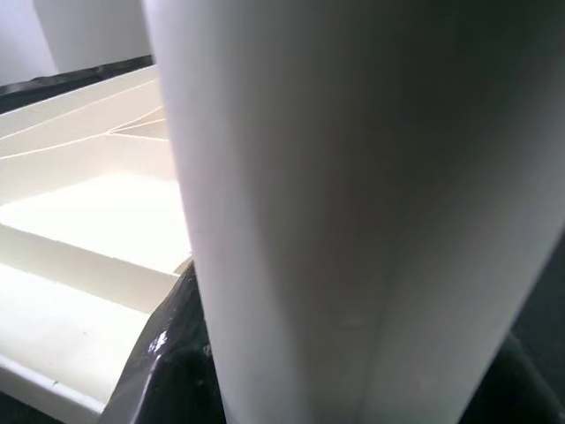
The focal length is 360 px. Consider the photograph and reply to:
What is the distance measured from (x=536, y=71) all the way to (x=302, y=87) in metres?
0.027

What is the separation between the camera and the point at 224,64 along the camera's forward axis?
0.045 m

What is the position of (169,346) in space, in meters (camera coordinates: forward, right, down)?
(0.060, -0.019, 0.024)

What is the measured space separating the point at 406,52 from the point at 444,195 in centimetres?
1.9

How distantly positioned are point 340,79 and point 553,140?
1.16 inches

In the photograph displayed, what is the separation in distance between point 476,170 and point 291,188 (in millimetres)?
24

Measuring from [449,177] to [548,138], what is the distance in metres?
0.014

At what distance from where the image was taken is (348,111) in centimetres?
4.3

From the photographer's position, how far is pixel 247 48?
0.142 feet

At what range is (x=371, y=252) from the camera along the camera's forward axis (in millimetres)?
51

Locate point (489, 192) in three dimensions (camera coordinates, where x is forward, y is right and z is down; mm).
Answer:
(48, 28, -2)

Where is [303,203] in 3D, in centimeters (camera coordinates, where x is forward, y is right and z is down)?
(4.9, 0.3, -0.1)

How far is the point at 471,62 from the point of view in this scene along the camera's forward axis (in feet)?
0.132

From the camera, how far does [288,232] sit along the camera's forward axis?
0.170ft

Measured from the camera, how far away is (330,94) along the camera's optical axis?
4.3cm

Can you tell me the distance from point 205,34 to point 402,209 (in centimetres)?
3.4

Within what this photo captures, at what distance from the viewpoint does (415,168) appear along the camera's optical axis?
4.5cm

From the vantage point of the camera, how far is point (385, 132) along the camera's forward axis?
0.144ft
